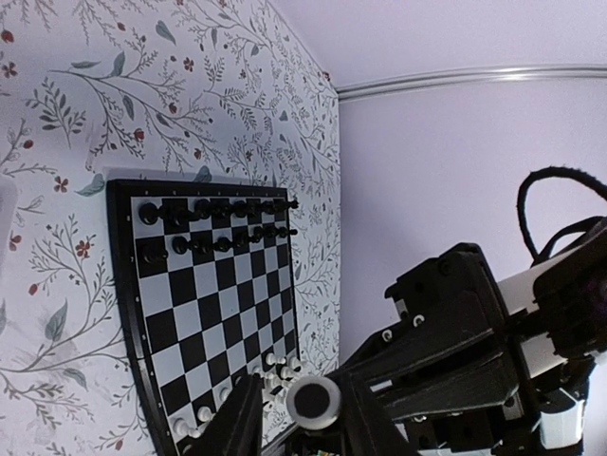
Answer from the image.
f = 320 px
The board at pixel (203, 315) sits 29.2 cm from the camera.
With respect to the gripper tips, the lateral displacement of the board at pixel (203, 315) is 9.4 cm left.
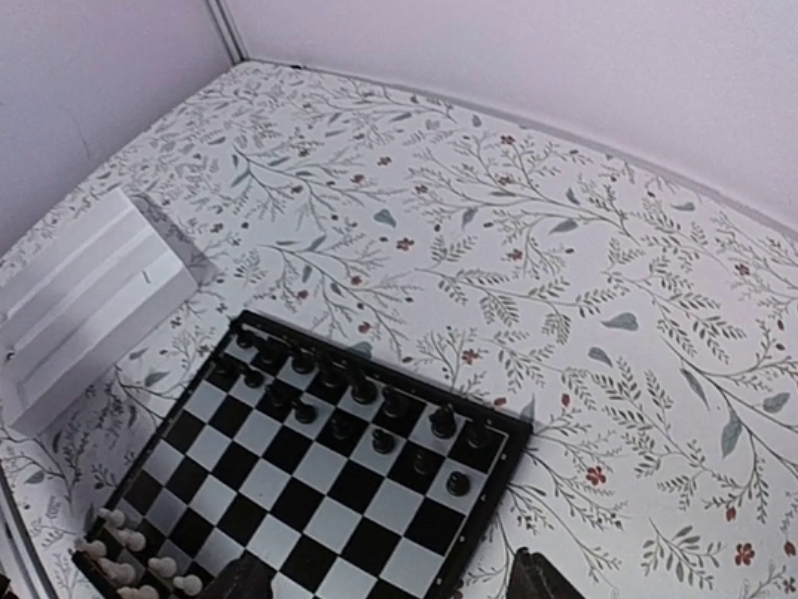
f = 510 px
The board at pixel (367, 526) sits 32.4 cm from the camera.
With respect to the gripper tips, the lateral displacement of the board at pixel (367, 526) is 0.8 cm left.
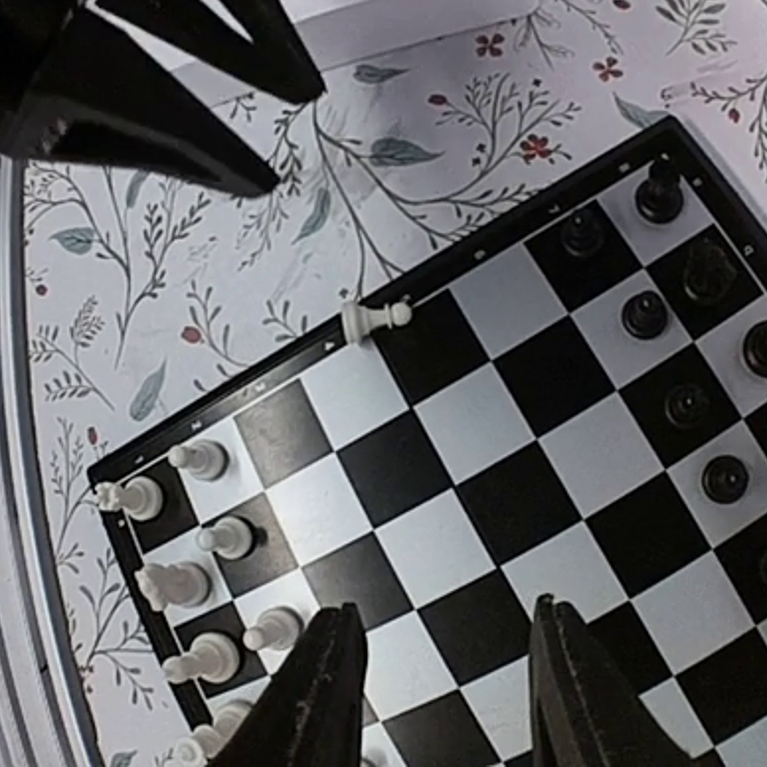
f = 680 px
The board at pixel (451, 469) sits 22.4 cm from the camera.
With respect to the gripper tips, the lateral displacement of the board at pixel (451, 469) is 0.5 cm right.
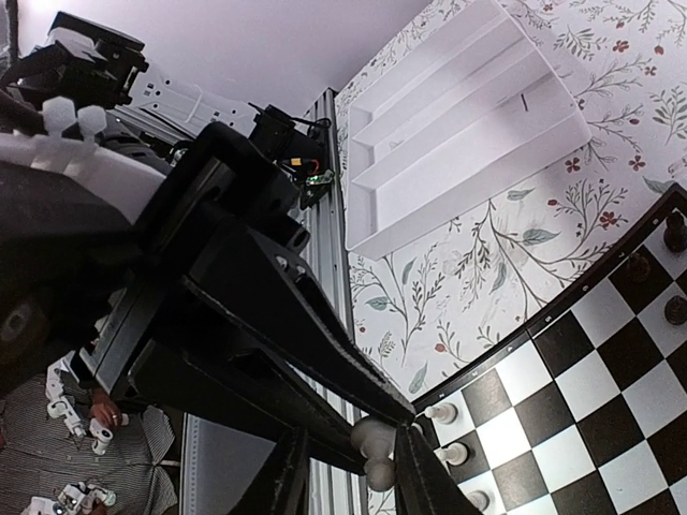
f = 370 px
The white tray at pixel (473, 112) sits 34.0 cm from the camera.
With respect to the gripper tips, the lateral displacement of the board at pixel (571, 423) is 13.1 cm right.
